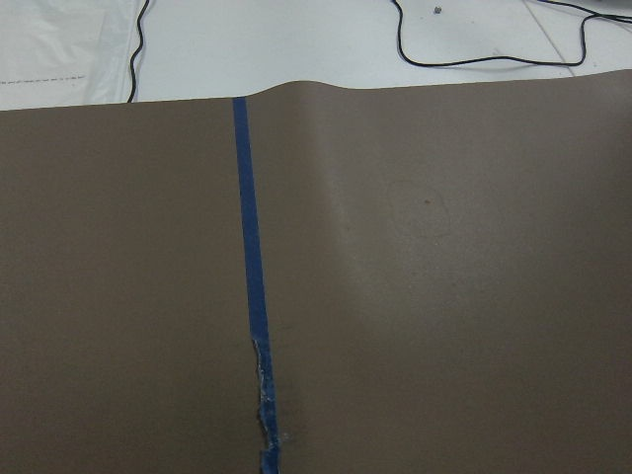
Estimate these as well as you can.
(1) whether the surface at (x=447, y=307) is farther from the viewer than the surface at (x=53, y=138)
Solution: No.
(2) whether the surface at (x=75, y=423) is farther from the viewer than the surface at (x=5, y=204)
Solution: No.
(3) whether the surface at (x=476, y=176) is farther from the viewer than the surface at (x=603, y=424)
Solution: Yes.
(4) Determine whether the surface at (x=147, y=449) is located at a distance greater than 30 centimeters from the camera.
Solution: No.
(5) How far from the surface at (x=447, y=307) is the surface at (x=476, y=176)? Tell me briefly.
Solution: Roughly 11.0 centimeters.
